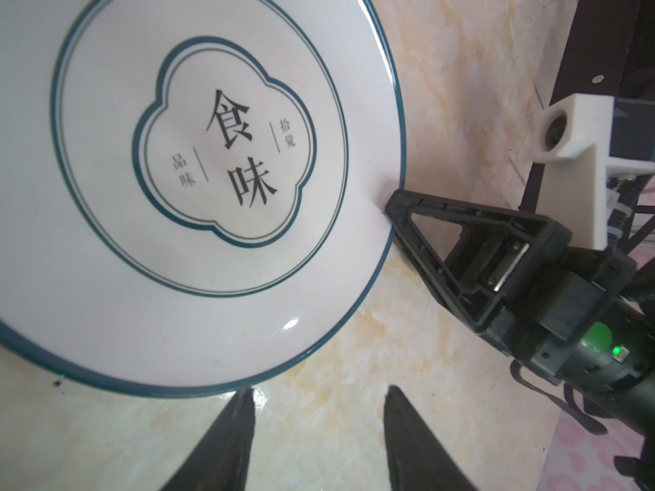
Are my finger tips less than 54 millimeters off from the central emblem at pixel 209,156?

no

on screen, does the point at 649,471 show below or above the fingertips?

below

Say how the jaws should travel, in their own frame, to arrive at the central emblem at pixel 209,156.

left by 47 millimeters, then up by 66 millimeters, then forward by 67 millimeters

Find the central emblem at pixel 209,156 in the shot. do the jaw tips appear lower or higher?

lower

